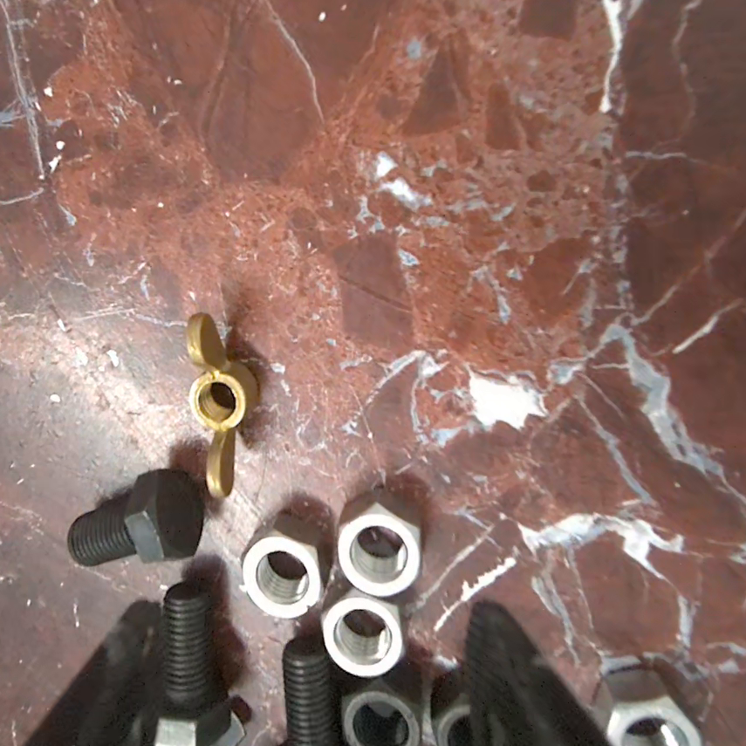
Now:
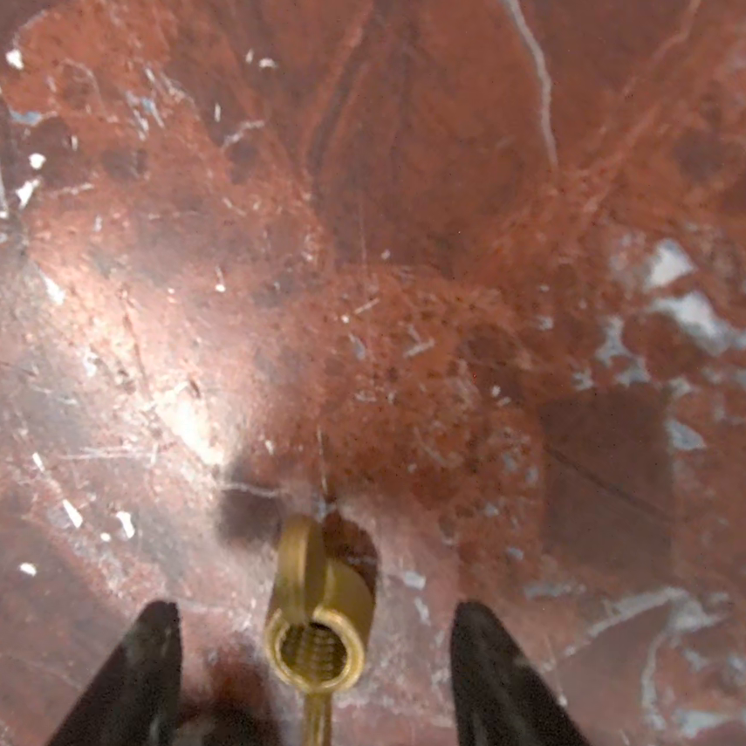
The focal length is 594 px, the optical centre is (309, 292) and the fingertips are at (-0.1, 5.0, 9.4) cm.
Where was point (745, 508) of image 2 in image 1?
[444, 295]
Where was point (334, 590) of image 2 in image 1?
[229, 368]
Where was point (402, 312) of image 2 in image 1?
[256, 207]
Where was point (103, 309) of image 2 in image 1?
[97, 225]
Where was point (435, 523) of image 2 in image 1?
[286, 329]
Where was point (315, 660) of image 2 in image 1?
[219, 408]
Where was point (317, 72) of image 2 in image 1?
[202, 84]
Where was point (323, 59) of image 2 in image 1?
[205, 77]
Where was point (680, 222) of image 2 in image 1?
[386, 142]
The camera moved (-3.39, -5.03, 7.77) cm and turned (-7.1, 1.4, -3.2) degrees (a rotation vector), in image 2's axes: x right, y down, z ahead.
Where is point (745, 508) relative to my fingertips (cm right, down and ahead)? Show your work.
In image 1: (444, 295)
Lens distortion: small
Without the rotation = (444, 295) rotated by (7.1, -1.4, 3.2) degrees = (431, 228)
Shift in x = 431 - 745 = -314 px
Pixels from centre = 431 - 309 = 122 px
Depth = (focal length * move right - pixels from centre * move ahead) / shift = (594 * (-3.39) - 122 * 7.77) / (-314) = (-2013.66 - 947.94) / (-314) = -2961.6 / (-314) = 9.4 cm
Right of the camera: about 7.0 cm
Down from the camera: about 3.2 cm
From the fingertips = (right, down, depth) - fingertips = (7.0, 3.2, 9.4) - (-0.1, 5.0, 9.4) = (7.1, -1.8, 0.0) cm
Between the fingers? no
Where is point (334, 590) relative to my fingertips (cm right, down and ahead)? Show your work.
In image 1: (229, 368)
Lens distortion: small
Without the rotation = (229, 368) rotated by (7.1, -1.4, 3.2) degrees = (213, 289)
Shift in y = 289 - 590 = -301 px
Pixels from centre = 289 - 292 = -3 px
Depth = (focal length * move down - pixels from centre * move ahead) / shift = (594 * (-5.03) - (-3) * 7.77) / (-301) = (-2987.82 - (-23.31)) / (-301) = -2964.51 / (-301) = 9.8 cm
Right of the camera: about 0.4 cm
Down from the camera: about 4.6 cm
From the fingertips = (right, down, depth) - fingertips = (0.4, 4.6, 9.8) - (-0.1, 5.0, 9.4) = (0.5, -0.4, 0.4) cm
Between the fingers? maybe
